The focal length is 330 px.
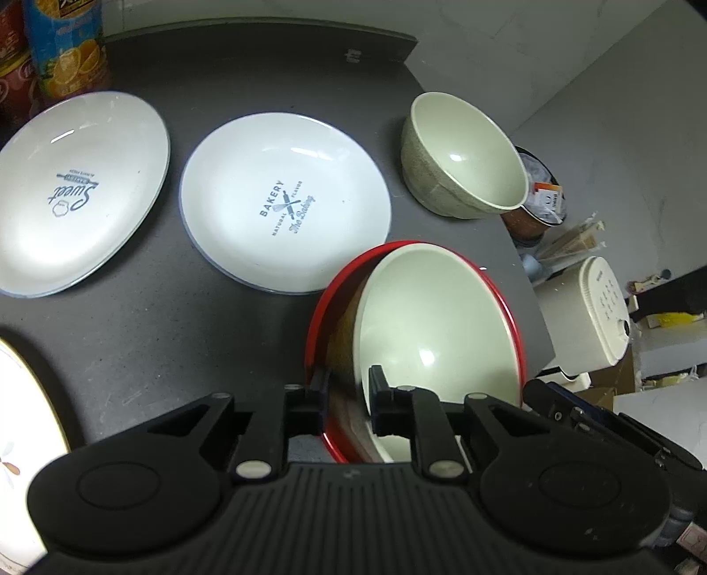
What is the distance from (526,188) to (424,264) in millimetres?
188

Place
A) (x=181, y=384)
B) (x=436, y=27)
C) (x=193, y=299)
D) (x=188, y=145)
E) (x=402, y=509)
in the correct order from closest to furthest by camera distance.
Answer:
1. (x=402, y=509)
2. (x=181, y=384)
3. (x=193, y=299)
4. (x=188, y=145)
5. (x=436, y=27)

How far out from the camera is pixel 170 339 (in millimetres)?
200

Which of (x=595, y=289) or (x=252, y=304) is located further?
(x=595, y=289)

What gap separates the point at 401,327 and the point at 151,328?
0.574 feet

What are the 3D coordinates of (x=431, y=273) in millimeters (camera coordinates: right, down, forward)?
(50, -12, 204)

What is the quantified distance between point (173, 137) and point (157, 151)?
5.3 cm

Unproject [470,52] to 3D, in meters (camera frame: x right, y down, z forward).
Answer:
(0.212, -0.431, 0.444)

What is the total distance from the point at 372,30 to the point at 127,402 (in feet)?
1.64

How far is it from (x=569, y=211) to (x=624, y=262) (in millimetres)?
210

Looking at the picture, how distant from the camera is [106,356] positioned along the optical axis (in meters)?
0.18

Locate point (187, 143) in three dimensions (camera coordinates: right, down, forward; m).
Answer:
(-0.150, -0.134, 0.246)

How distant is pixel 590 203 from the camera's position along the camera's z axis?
0.67m

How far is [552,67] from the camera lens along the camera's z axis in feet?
1.70

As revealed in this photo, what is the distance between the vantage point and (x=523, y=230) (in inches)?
25.93

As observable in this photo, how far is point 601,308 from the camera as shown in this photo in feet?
1.42

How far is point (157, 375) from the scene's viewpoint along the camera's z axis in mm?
190

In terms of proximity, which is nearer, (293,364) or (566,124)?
(293,364)

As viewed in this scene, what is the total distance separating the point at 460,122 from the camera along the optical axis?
0.32 m

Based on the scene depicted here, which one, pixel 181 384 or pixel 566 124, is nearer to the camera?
pixel 181 384

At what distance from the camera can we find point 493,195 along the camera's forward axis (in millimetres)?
324

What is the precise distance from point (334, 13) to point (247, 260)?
34.9 cm

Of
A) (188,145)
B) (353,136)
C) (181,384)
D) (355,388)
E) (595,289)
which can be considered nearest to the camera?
(355,388)
